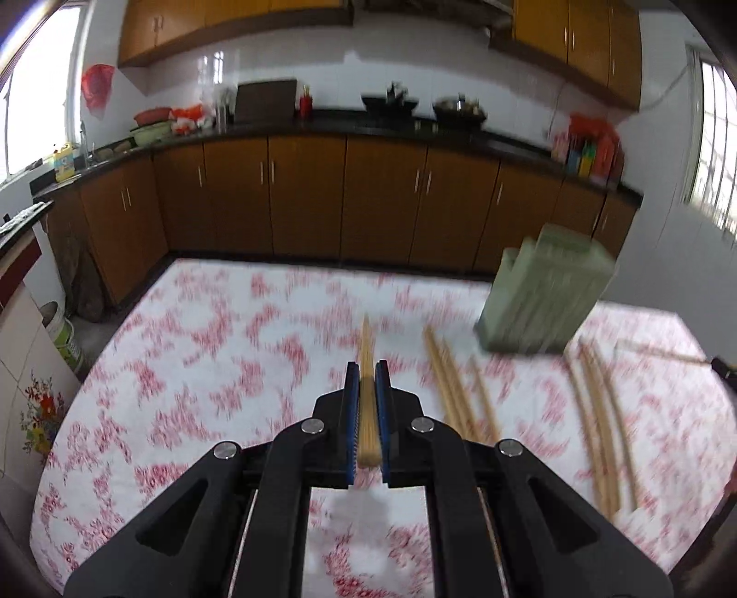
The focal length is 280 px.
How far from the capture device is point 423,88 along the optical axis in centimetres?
138.8

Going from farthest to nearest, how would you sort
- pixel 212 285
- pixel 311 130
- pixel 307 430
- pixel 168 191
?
pixel 168 191 > pixel 311 130 > pixel 212 285 > pixel 307 430

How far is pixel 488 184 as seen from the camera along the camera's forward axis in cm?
124.3

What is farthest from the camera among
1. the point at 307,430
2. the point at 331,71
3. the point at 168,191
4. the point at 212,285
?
the point at 331,71

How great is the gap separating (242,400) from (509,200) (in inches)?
58.46

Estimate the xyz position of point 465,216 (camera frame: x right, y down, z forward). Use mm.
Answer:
(502, -426, 1359)

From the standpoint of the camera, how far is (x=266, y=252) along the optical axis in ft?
4.970

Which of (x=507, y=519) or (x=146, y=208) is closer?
(x=507, y=519)

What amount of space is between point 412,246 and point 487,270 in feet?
1.564

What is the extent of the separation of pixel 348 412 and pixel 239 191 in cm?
148.4

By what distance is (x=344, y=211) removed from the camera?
1366 millimetres

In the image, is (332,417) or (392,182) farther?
(392,182)

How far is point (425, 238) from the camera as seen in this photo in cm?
144.5

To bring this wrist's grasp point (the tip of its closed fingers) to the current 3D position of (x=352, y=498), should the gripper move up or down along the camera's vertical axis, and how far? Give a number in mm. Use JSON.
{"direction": "down", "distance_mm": 114}

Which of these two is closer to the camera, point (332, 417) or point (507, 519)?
point (507, 519)

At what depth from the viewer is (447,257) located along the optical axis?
1.516 metres

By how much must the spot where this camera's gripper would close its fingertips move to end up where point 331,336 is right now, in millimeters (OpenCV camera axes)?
(-39, 6, 175)

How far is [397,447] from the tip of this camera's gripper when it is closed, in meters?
0.057

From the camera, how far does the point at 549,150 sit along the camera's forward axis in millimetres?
1532

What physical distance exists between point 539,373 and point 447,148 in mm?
1187

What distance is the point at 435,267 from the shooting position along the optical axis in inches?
61.40

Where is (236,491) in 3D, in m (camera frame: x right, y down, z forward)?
(-0.035, 0.052, 0.057)

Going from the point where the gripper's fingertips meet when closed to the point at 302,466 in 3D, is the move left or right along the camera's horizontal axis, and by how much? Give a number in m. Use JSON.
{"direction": "left", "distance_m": 0.017}

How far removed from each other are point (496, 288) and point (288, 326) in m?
0.235

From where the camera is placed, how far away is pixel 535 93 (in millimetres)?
1299

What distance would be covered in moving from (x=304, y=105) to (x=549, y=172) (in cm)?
146.3

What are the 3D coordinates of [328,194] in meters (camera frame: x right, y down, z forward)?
(-0.190, -0.511, 1.311)
